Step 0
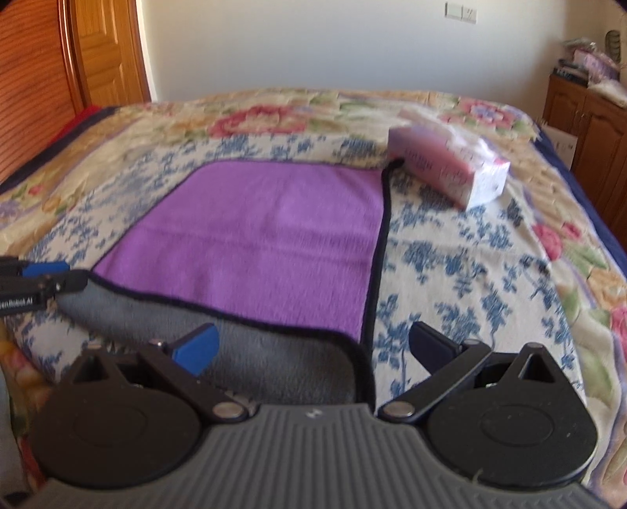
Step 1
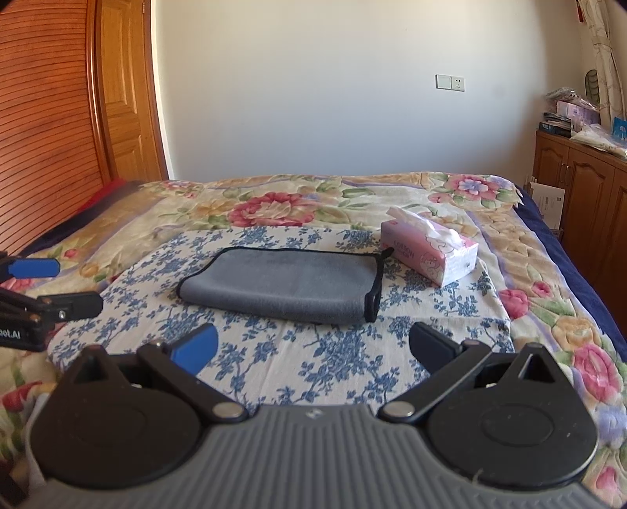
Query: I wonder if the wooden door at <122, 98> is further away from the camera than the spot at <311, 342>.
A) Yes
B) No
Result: A
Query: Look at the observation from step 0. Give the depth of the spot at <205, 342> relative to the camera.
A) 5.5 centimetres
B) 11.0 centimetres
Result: B
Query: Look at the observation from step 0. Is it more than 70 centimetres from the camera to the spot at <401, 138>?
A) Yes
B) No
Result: B
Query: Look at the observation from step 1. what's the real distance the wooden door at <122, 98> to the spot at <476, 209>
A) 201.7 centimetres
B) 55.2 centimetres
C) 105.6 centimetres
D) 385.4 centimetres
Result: A
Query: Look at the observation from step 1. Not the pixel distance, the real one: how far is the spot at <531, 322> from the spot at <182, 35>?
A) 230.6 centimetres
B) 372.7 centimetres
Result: A
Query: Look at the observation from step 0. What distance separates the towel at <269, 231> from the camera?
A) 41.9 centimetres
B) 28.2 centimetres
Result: B
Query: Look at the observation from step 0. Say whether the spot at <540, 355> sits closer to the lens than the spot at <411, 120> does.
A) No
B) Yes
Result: B
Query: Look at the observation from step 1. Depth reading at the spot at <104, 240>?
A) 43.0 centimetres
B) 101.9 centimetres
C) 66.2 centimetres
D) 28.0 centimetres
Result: C
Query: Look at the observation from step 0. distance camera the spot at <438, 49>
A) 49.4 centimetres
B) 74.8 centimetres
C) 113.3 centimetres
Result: C
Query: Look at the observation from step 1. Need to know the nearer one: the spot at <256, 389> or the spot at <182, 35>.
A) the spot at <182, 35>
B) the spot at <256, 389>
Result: B
